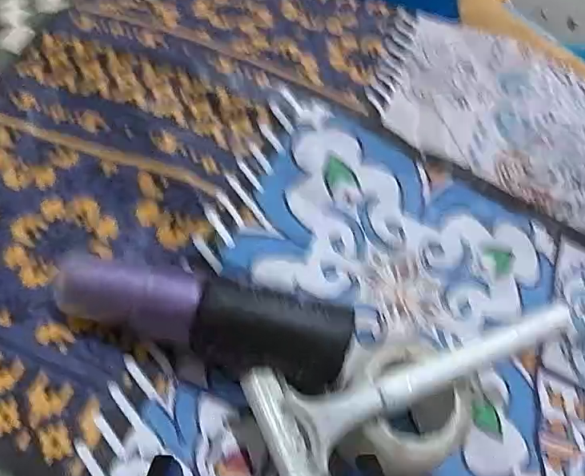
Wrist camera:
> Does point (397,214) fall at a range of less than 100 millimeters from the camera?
no
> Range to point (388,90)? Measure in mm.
222 millimeters
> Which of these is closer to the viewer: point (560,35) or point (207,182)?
point (207,182)
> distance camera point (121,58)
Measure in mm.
196 millimeters
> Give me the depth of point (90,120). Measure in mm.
182 millimeters
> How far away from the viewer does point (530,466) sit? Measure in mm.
140 millimeters
